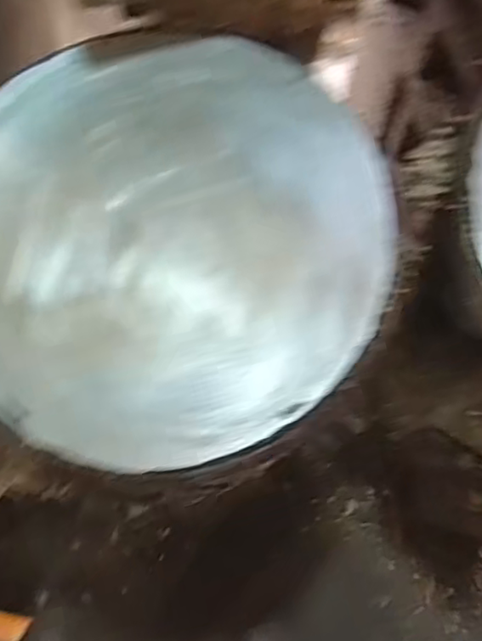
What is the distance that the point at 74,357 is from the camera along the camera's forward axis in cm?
47.9

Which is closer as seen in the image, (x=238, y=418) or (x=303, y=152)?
(x=238, y=418)

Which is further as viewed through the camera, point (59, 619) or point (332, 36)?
point (332, 36)

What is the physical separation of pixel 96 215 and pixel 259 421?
0.693 ft

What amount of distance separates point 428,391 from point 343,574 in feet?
2.164

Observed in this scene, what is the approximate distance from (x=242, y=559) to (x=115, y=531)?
27.0cm

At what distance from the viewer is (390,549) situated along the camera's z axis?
1.267 metres

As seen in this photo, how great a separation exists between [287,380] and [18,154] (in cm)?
28.6

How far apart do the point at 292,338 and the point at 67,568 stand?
3.110 ft

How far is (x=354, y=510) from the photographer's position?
128.5 centimetres

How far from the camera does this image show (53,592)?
1179 mm

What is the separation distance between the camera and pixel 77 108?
1.753ft

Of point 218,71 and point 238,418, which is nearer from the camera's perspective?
point 238,418

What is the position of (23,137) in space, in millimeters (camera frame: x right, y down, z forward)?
(-179, -149, 530)

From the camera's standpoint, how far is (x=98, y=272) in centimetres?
50.3

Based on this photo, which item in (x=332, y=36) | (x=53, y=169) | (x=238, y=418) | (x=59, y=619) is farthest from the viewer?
(x=332, y=36)

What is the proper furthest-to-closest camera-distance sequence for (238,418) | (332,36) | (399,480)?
(332,36) → (399,480) → (238,418)

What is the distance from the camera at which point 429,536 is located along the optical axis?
126.3 cm

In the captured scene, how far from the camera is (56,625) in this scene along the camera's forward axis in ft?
3.799

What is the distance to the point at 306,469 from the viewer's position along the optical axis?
1304 mm

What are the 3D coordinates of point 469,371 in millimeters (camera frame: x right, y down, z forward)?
(226, 52, 639)

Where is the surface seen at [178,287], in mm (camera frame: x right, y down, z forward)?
(-49, -25, 499)

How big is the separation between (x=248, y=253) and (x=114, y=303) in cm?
11.2
